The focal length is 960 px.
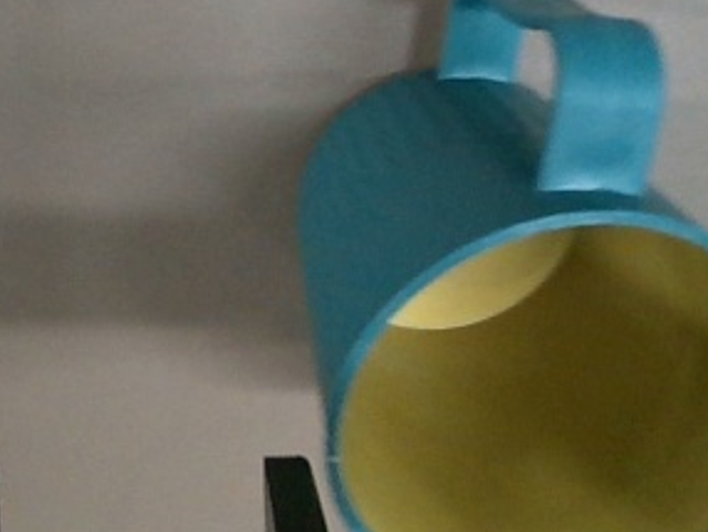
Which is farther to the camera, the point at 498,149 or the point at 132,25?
the point at 132,25

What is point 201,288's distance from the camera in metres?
0.258

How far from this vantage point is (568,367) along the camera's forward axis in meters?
0.229

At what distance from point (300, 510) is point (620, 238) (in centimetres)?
11.2

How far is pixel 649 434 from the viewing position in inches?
7.98

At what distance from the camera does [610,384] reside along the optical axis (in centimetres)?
21.7

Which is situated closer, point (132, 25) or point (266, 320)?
point (132, 25)

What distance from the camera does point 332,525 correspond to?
0.295 metres

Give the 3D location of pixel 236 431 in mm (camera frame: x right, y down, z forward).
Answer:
(-34, 47, 281)

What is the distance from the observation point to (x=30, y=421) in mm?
271

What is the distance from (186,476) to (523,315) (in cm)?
10.9

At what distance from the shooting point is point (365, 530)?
0.178m

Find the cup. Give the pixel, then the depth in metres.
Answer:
(548, 347), 0.238 metres

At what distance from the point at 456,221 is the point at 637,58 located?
39 millimetres

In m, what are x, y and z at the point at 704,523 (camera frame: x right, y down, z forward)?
(0.060, 0.044, 0.185)

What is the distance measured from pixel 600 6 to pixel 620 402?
0.302 ft

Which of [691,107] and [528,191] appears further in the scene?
[691,107]

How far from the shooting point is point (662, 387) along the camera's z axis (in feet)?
0.670
